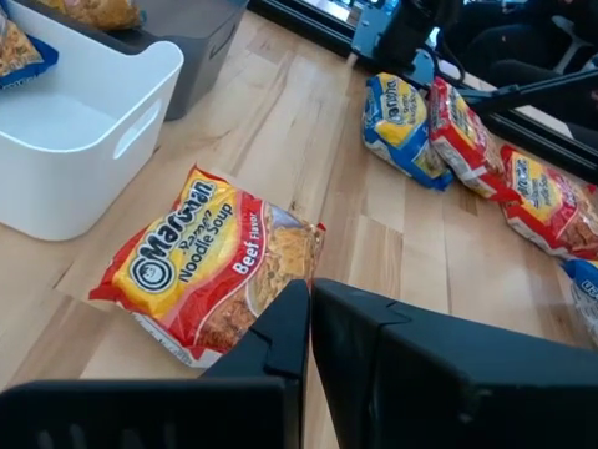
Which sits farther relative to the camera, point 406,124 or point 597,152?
point 597,152

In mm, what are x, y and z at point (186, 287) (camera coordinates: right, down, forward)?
(-61, 34, 212)

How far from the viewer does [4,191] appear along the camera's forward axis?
7.75 inches

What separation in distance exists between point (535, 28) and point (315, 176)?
7.210ft

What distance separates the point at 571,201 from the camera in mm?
457

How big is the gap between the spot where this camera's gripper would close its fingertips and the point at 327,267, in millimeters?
197

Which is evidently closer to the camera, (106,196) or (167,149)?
(106,196)

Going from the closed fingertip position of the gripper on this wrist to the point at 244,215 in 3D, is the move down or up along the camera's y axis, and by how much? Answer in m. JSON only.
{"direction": "up", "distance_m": 0.026}

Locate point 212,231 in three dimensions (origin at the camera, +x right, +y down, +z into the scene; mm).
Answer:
(-53, 4, 244)

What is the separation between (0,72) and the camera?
25.9 cm

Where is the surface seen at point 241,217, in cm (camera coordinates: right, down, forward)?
(-3.8, -0.4, 26.1)

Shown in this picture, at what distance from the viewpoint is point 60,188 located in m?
0.193

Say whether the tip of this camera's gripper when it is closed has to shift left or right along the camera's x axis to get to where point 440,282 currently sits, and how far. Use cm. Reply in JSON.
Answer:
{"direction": "right", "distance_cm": 11.6}

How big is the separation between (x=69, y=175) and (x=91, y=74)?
141 mm

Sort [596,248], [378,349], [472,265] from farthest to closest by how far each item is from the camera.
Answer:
[596,248] → [472,265] → [378,349]

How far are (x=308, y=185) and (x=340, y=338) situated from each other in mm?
287

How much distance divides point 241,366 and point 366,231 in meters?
0.299

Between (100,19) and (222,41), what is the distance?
0.115 m

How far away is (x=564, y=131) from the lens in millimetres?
703

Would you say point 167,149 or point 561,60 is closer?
point 167,149

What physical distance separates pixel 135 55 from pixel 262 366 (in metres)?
0.283

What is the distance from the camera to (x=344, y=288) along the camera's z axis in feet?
0.321

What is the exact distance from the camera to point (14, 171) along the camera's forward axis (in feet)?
0.599

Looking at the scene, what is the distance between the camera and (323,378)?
0.091 metres

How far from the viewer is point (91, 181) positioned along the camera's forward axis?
0.679 ft

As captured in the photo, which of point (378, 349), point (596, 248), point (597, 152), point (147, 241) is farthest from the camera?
point (597, 152)

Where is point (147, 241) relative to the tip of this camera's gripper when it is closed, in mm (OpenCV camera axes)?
(-86, -11, 107)
